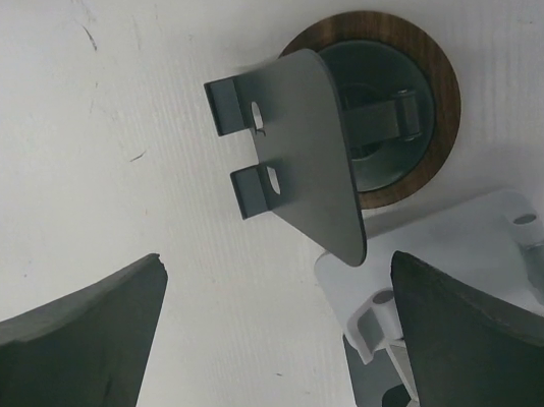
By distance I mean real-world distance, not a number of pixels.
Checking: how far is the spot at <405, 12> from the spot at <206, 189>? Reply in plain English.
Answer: roughly 5.4 inches
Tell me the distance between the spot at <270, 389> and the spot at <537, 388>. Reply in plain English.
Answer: approx 9.7 inches
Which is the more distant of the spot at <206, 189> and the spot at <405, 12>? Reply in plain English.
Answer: The spot at <206, 189>, by depth.
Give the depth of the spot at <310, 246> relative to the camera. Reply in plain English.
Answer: The camera is 9.0 inches from the spot at <310, 246>.
